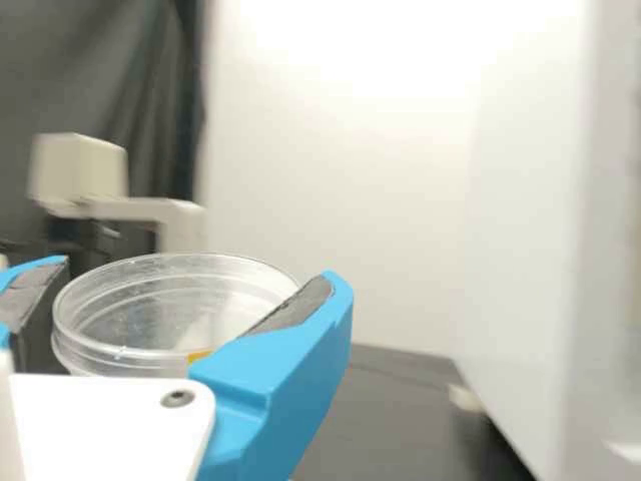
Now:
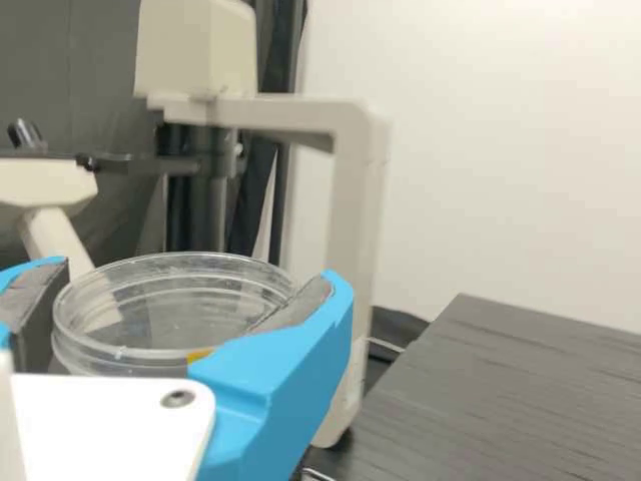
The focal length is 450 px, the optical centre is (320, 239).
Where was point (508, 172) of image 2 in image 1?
[371, 240]
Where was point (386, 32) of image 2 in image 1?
[268, 131]
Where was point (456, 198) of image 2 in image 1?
[333, 263]
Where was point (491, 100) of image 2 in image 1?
[352, 184]
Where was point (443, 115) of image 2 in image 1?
[318, 196]
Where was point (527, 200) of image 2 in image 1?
[387, 262]
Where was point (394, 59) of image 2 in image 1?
[276, 152]
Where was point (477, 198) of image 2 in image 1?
[349, 262]
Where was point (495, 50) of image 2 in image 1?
[352, 145]
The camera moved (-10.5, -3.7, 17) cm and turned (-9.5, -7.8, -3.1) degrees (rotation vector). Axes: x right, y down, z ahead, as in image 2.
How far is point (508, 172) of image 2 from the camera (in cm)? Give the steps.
In image 1: (371, 240)
Lens distortion: small
Without the rotation = (371, 240) rotated by (9.5, 7.8, 3.1) degrees = (438, 168)
Shift in x = 438 − 508 = -70 px
Pixels from centre = 438 − 320 = 118 px
Depth = (focal length × move right − pixels from centre × move ahead) / shift = (450 × (-10.5) − 118 × 17) / (-70) = (-4725 − 2006) / (-70) = -6731 / (-70) = 96.2 cm
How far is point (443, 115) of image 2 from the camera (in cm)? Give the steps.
In image 1: (318, 196)
Lens distortion: small
Without the rotation = (318, 196) rotated by (9.5, 7.8, 3.1) degrees = (385, 120)
Shift in x = 385 − 443 = -58 px
Pixels from centre = 385 − 320 = 65 px
Depth = (focal length × move right − pixels from centre × move ahead) / shift = (450 × (-10.5) − 65 × 17) / (-58) = (-4725 − 1105) / (-58) = -5830 / (-58) = 100.5 cm
